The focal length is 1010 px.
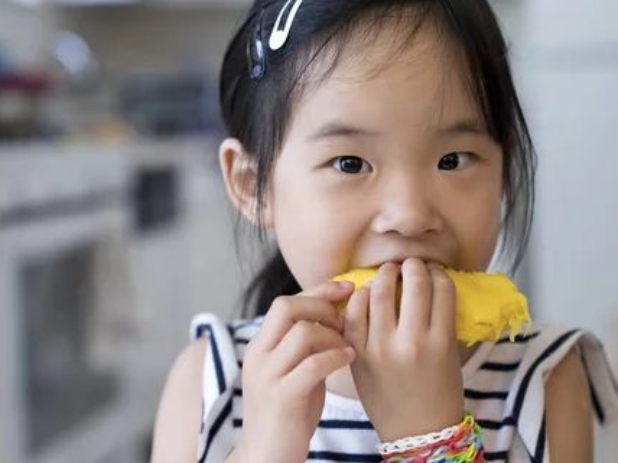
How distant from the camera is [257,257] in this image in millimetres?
1076

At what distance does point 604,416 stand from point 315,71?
0.39 metres

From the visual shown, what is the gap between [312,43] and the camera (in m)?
0.74

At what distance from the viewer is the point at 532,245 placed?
11.1ft

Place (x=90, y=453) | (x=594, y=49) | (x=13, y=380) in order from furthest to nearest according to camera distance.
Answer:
(x=594, y=49), (x=90, y=453), (x=13, y=380)

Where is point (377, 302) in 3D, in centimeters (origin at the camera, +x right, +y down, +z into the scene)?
(5, 5, 68)

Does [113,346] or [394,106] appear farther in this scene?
[113,346]

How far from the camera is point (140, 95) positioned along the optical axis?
3.66 m

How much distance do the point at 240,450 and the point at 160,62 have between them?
3.48 m

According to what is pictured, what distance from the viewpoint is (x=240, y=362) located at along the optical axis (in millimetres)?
842

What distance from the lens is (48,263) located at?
6.90ft

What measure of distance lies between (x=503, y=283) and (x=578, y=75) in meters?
2.57

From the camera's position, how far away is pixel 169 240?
2.99 m

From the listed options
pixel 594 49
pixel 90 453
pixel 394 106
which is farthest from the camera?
pixel 594 49

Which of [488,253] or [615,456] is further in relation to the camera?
[615,456]

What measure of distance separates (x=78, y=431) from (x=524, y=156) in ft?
5.35

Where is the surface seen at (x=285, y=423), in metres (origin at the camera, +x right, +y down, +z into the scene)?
(-0.02, 0.13, 0.69)

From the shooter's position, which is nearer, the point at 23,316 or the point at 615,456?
the point at 23,316

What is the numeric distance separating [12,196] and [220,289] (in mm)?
1466

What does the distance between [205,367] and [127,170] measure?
1.81 metres

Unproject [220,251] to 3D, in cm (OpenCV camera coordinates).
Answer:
(-28, 6, 323)

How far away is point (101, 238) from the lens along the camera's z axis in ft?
7.78

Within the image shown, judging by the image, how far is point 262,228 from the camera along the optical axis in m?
0.84
